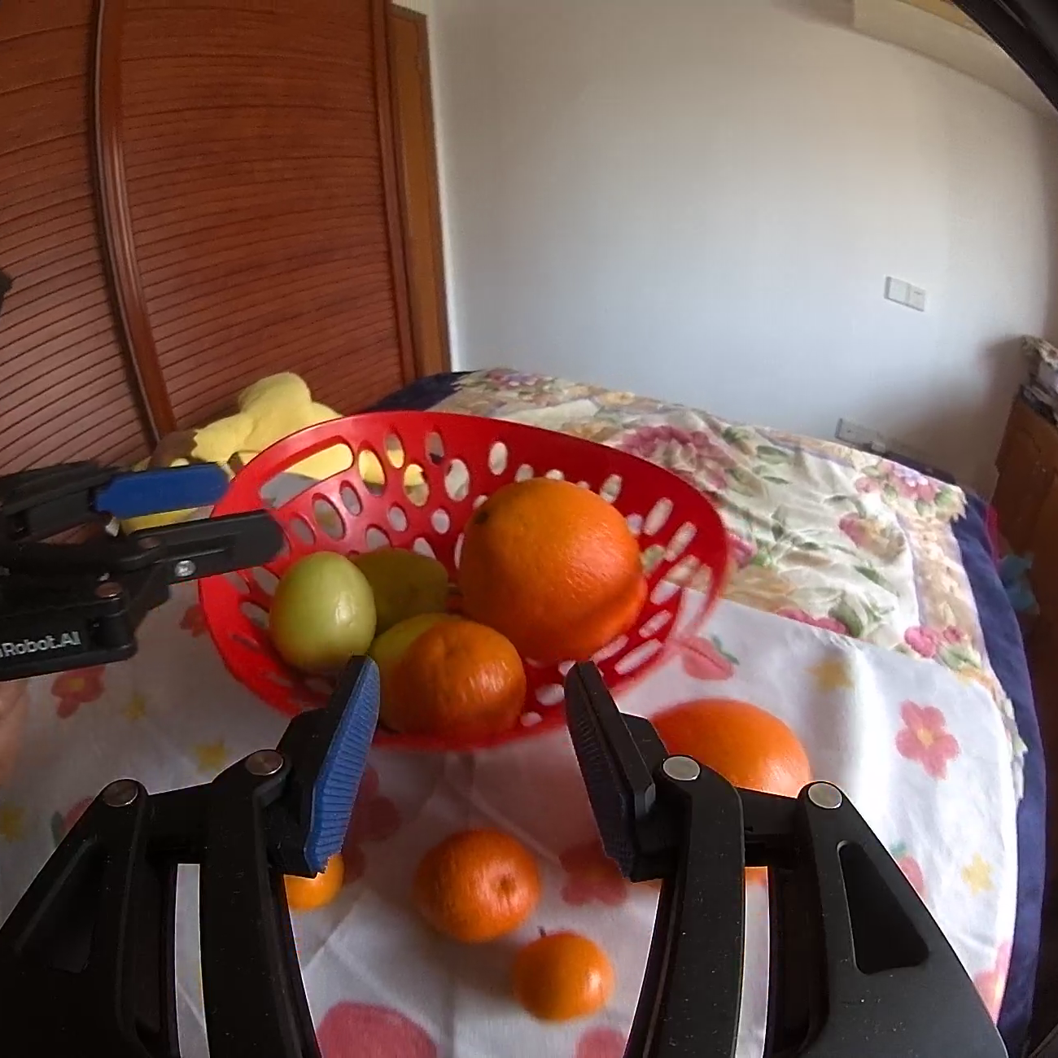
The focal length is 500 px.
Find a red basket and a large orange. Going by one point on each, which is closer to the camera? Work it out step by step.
Red basket: pixel (464, 456), depth ≈ 32.4 cm
Large orange: pixel (549, 570), depth ≈ 18.2 cm
Compare the depths: 18.2 < 32.4
Closer: large orange
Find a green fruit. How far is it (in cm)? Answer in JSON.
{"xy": [323, 608], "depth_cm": 20.3}
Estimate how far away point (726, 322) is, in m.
1.599
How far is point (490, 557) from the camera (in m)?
0.188
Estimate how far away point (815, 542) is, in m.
0.748
